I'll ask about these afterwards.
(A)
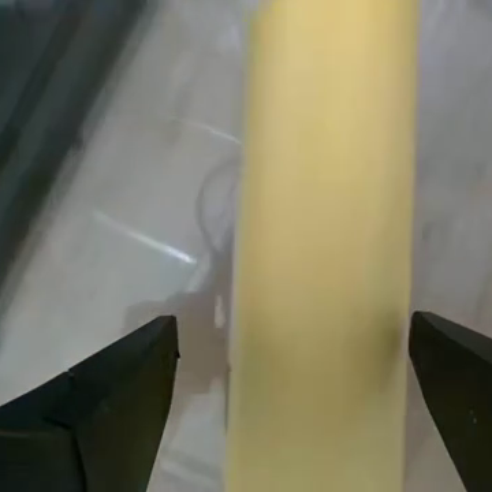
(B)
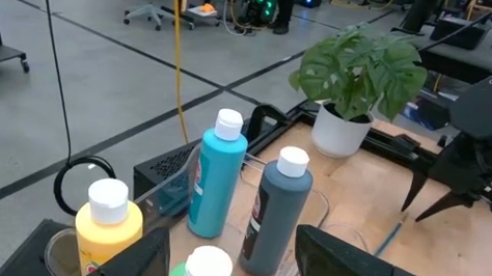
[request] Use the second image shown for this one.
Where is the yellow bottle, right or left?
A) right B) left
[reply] B
